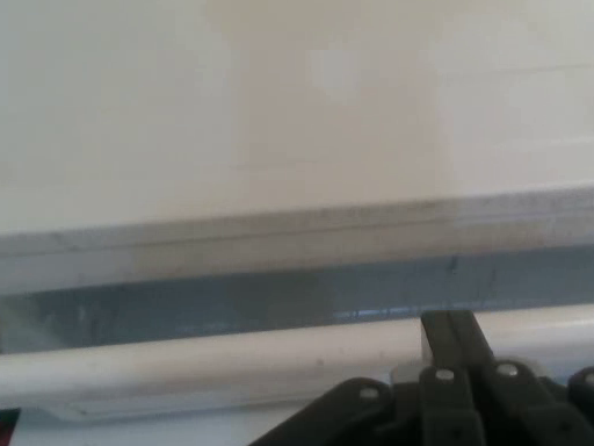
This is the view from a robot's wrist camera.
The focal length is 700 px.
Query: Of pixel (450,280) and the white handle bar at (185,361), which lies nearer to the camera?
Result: white handle bar at (185,361)
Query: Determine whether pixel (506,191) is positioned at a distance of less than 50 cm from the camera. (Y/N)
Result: Y
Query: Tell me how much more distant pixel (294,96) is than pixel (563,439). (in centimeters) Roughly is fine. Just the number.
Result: 17
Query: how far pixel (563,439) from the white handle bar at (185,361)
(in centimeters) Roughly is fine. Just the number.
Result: 16
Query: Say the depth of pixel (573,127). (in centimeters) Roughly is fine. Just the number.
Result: 26
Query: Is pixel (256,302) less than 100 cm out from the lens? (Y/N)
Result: Y
